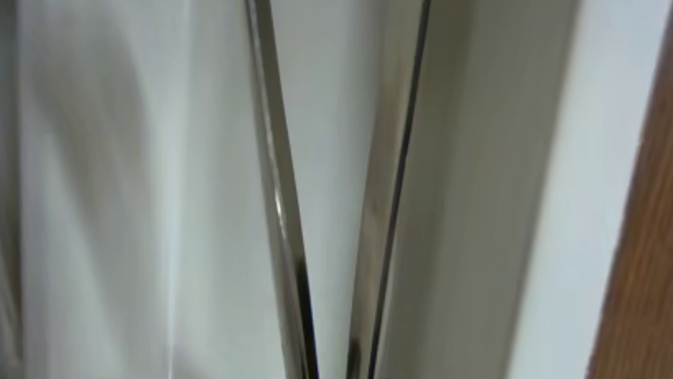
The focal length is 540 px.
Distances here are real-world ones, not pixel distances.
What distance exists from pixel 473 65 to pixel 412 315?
0.069 m

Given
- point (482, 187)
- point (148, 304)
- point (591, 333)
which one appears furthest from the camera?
point (148, 304)

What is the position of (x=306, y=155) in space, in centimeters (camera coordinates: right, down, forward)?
(-0.8, -0.9, 14.7)

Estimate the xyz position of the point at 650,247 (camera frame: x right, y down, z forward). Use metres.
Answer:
(0.089, 0.017, 0.149)

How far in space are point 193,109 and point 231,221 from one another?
33 millimetres

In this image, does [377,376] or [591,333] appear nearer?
[591,333]

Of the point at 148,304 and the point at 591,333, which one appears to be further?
the point at 148,304

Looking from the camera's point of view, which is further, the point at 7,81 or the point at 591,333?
the point at 7,81

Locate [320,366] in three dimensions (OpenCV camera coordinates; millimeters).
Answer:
(-5, 53, 157)

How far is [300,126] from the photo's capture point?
0.479 feet

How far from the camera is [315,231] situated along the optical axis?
0.151 m

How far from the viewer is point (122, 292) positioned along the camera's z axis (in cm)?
15.5

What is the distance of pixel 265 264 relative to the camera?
0.503 feet

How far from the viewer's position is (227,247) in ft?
0.504

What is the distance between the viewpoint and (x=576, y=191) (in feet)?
0.321

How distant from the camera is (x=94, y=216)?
15.1 centimetres

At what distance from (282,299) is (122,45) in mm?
82

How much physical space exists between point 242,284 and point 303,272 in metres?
0.018

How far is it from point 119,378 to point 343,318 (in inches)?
2.80

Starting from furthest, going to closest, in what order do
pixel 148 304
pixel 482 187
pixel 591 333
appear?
pixel 148 304
pixel 482 187
pixel 591 333

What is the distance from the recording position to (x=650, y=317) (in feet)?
0.500

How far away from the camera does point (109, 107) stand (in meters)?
0.148

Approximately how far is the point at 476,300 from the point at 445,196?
2.9 cm
